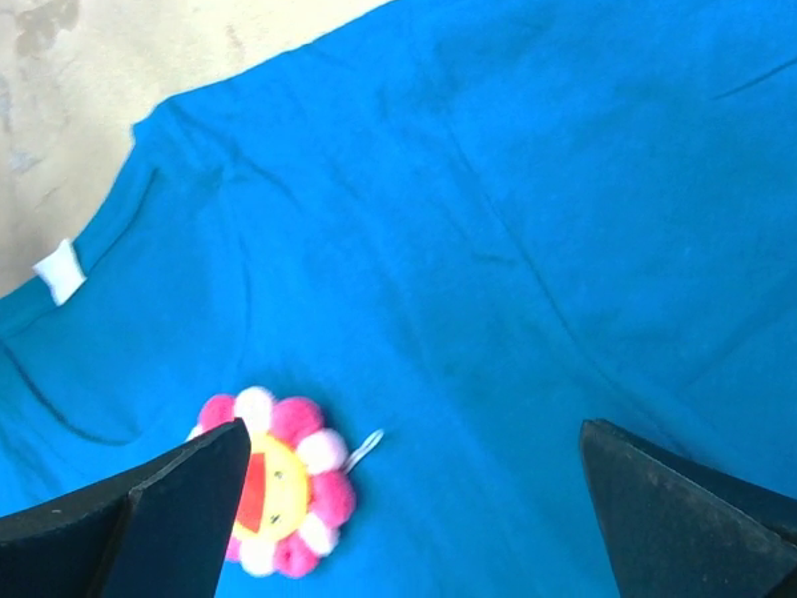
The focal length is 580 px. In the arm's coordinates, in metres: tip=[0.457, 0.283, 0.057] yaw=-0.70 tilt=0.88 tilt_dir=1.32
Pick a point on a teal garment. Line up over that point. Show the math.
Teal garment: pixel (587, 197)
Spot straight below the gripper: (475, 403)
Gap right in the picture ≈ 0.036 m
Gap up in the picture ≈ 0.062 m
Picture right, in the arm's axes = (cos(yaw), sin(yaw)) = (cos(-0.70), sin(-0.70)) = (0.765, -0.644)
Picture up, in the arm's axes = (-sin(yaw), cos(yaw)) = (0.644, 0.765)
Move = gap right × picture right + gap up × picture up = 0.036 × (0.765, -0.644) + 0.062 × (0.644, 0.765) = (0.067, 0.024) m
New position = tip + move = (0.457, 0.283) + (0.067, 0.024) = (0.524, 0.307) m
Distance to move = √(0.067² + 0.024²) = 0.071 m
Lined up before the move (within 0.02 m)? 0.071 ≥ 0.02, so no
